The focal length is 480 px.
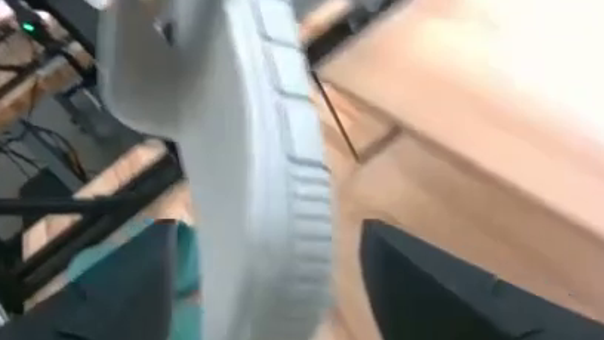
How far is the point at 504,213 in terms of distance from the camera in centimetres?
50.1

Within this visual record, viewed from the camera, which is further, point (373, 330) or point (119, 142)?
point (119, 142)

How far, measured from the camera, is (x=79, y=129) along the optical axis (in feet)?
9.97

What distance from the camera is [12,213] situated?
647 mm

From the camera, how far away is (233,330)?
0.436ft

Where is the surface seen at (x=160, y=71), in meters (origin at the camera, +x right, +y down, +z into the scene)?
(-0.068, -0.047, 0.222)

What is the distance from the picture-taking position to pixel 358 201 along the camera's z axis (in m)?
0.59

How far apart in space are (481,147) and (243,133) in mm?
274

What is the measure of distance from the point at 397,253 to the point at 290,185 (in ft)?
0.14

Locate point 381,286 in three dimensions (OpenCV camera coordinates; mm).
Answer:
(15, 23, 100)

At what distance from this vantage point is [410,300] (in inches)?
3.47

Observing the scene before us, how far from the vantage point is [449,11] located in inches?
19.77

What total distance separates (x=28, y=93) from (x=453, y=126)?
61.21 inches

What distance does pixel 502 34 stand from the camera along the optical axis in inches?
17.49

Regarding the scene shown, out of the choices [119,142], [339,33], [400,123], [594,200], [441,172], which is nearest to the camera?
[594,200]

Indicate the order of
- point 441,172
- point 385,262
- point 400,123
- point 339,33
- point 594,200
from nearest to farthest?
point 385,262
point 594,200
point 400,123
point 441,172
point 339,33

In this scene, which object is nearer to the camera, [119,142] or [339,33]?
[339,33]

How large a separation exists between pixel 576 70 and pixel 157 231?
0.38 m

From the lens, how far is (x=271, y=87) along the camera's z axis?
0.14m

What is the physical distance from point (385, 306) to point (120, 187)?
77.2 cm

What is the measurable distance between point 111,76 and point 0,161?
1.82 meters

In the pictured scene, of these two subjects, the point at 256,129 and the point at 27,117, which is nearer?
the point at 256,129

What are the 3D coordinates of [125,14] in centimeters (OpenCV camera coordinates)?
(-7.4, -6.6, 19.3)
